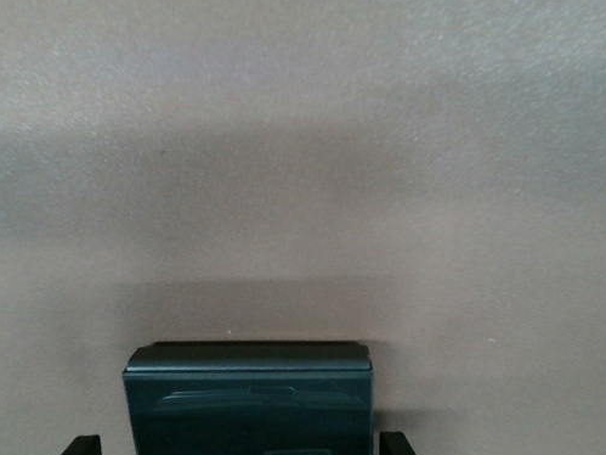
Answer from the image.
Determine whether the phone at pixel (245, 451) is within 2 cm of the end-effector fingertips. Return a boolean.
false
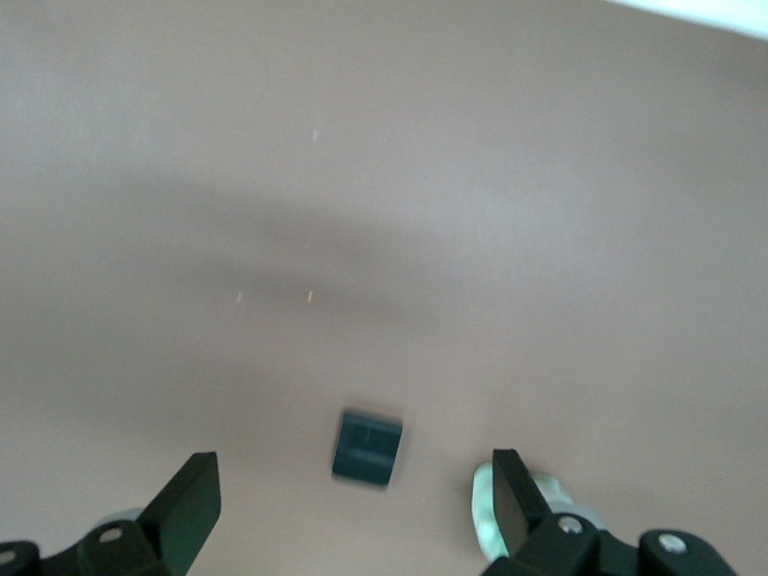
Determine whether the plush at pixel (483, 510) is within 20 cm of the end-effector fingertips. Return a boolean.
false
